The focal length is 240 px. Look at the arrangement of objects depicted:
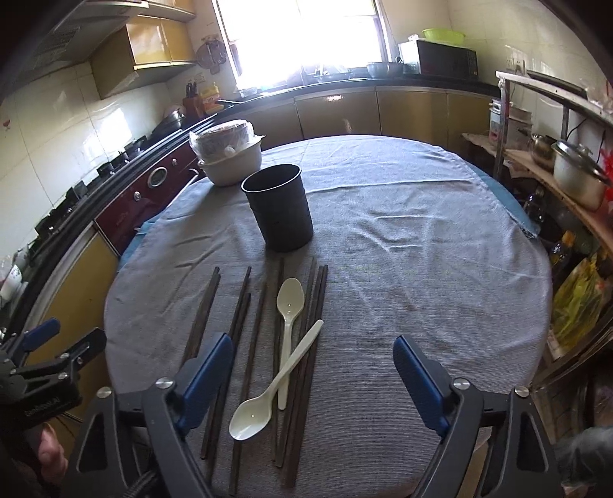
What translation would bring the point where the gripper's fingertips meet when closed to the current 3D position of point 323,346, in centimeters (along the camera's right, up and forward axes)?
(1.1, -4.0, 9.7)

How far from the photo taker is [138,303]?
0.330m

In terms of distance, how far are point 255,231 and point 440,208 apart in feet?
1.031

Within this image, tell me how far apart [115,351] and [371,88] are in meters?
1.399

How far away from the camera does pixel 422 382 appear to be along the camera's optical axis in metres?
0.075

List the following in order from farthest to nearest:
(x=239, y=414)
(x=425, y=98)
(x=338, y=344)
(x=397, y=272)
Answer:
(x=425, y=98) → (x=397, y=272) → (x=338, y=344) → (x=239, y=414)

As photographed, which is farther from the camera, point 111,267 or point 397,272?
point 111,267

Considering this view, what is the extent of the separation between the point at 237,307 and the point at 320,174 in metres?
0.357

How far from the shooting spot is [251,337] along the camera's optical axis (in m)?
0.249

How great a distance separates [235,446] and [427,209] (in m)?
0.408

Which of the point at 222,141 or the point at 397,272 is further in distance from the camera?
the point at 222,141

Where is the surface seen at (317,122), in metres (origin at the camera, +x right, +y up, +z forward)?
(0.037, 0.782, 1.073)

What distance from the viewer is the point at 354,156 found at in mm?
540

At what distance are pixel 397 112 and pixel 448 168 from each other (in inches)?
33.57

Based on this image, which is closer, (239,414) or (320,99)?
(239,414)

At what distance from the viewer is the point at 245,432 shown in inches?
6.55

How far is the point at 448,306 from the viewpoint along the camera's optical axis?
22.3 centimetres

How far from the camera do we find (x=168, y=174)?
671 millimetres

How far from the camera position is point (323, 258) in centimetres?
31.1

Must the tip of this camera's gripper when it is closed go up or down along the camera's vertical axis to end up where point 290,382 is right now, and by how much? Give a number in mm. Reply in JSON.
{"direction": "down", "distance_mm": 69}

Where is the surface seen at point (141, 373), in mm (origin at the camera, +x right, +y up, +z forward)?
(-230, -140, 235)

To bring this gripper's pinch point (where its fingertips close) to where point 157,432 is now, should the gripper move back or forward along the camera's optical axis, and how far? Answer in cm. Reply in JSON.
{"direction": "back", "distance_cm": 8.5}

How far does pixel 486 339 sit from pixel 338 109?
123.2 centimetres

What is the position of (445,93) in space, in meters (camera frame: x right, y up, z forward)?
(0.742, 0.971, 0.857)

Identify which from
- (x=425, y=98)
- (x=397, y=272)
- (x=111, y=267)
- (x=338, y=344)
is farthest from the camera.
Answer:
(x=425, y=98)

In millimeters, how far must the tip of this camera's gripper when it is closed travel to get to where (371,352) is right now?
109

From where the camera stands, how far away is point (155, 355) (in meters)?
0.252
